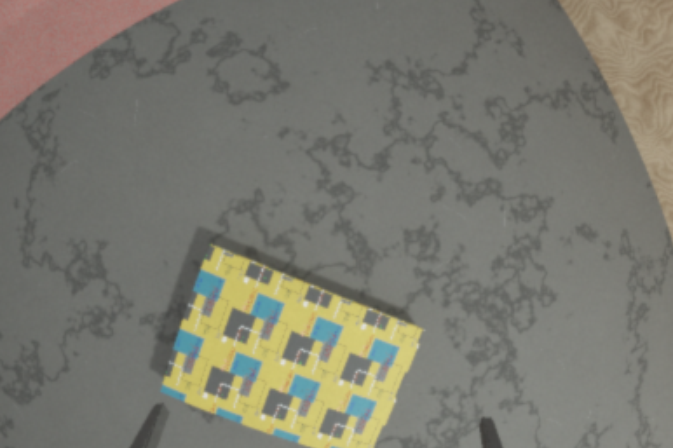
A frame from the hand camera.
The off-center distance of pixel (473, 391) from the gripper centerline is 12 cm right.
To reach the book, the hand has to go left.
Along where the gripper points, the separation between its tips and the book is 20 cm.
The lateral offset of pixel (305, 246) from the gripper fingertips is 6 cm left.
